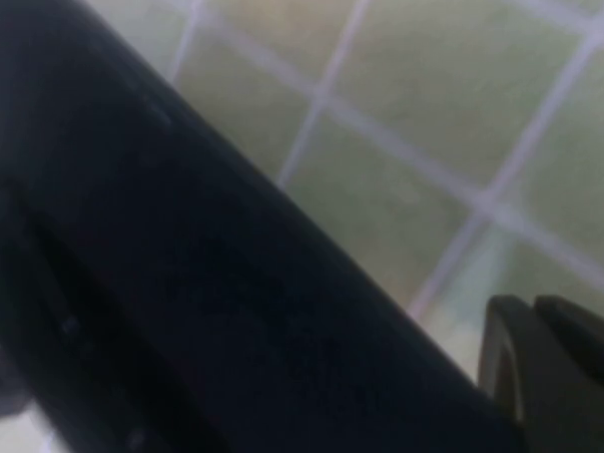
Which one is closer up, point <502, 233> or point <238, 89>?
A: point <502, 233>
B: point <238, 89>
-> A: point <502, 233>
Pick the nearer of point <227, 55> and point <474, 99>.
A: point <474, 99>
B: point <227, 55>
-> A: point <474, 99>
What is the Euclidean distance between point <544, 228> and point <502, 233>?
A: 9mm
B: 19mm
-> A: 9mm
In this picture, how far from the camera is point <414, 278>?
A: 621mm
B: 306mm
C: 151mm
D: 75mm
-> C: 151mm
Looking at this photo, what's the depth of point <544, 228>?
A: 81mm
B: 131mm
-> B: 131mm
